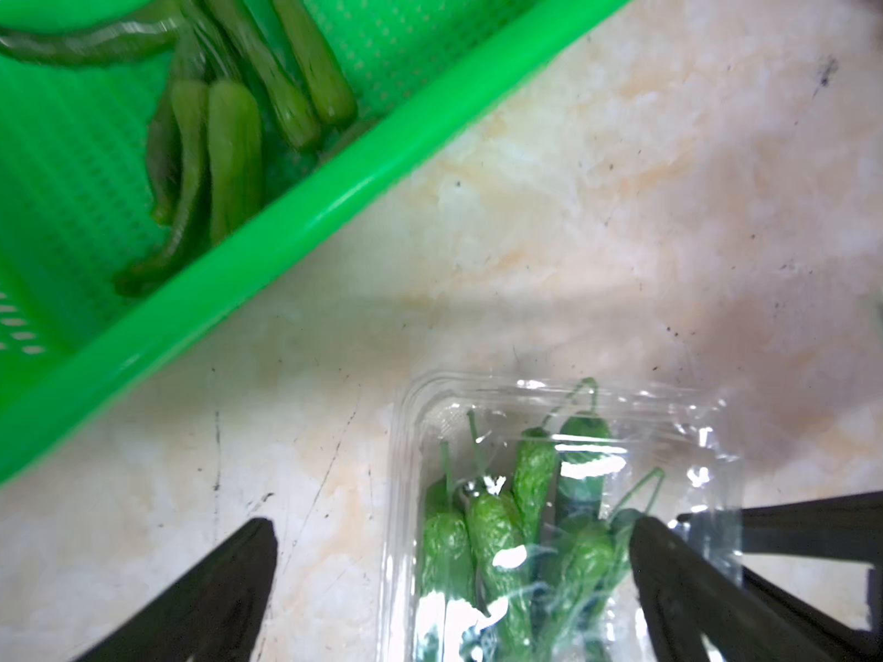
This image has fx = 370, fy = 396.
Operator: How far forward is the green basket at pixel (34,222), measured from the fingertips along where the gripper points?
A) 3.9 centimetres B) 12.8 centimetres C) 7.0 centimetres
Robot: B) 12.8 centimetres
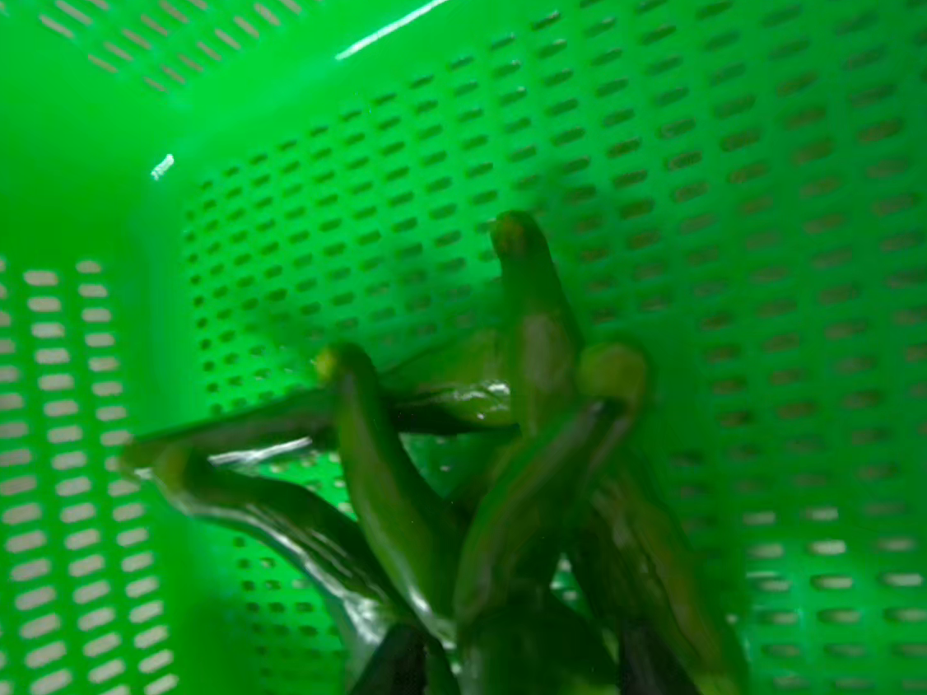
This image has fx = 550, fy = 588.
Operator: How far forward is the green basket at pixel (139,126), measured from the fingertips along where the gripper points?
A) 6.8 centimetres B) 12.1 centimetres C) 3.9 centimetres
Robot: B) 12.1 centimetres
